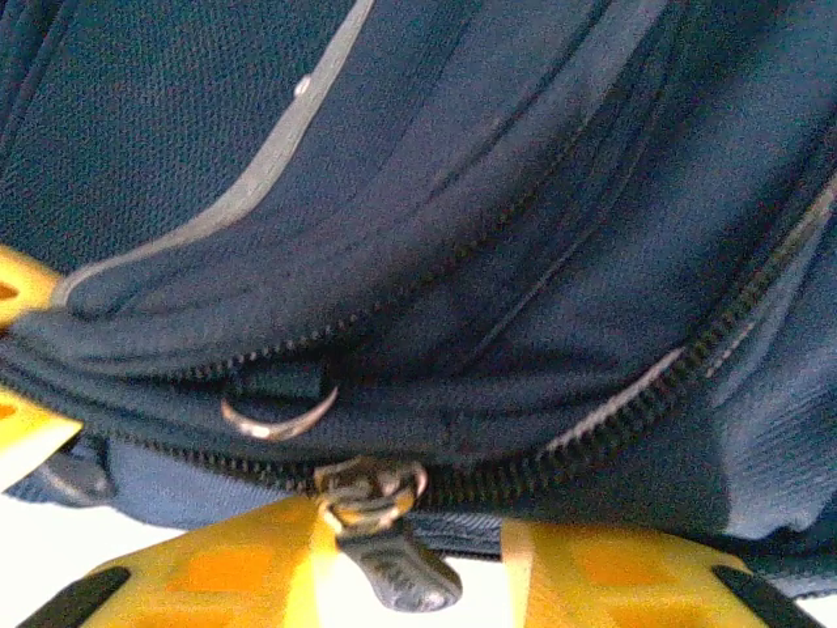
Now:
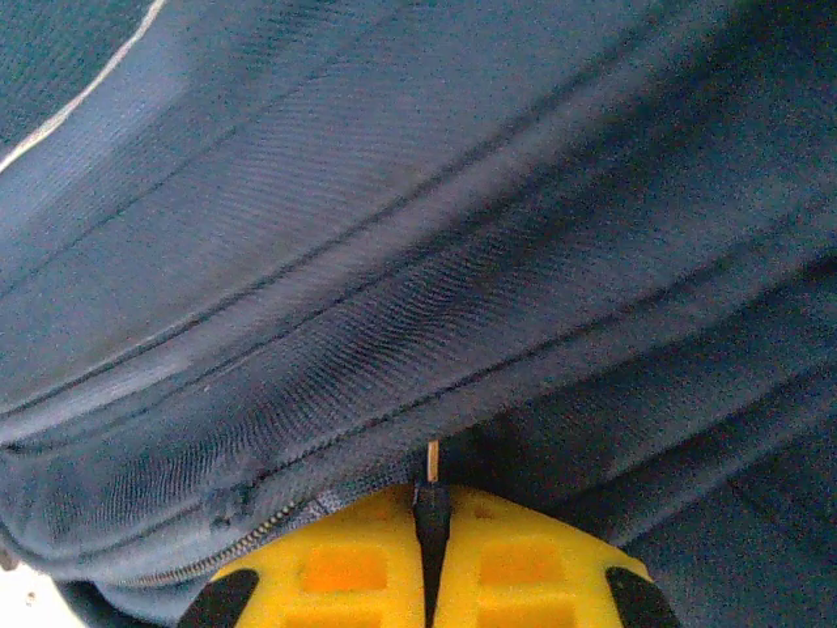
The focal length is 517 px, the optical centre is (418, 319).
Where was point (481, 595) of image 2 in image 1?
on the gripper
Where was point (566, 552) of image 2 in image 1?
on the gripper
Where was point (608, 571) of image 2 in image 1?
on the gripper
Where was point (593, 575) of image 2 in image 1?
on the gripper
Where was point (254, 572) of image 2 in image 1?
on the gripper
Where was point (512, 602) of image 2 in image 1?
on the gripper
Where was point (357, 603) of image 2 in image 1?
on the gripper
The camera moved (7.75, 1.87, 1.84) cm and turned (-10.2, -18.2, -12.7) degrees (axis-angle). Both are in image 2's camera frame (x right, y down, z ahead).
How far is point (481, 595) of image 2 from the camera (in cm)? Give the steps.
Same point in image 1: it moves with the camera, so can't triangulate
Depth by eye ≈ 5.9 cm
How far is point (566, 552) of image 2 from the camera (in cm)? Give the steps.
Same point in image 1: it moves with the camera, so can't triangulate
Depth by eye ≈ 6.7 cm
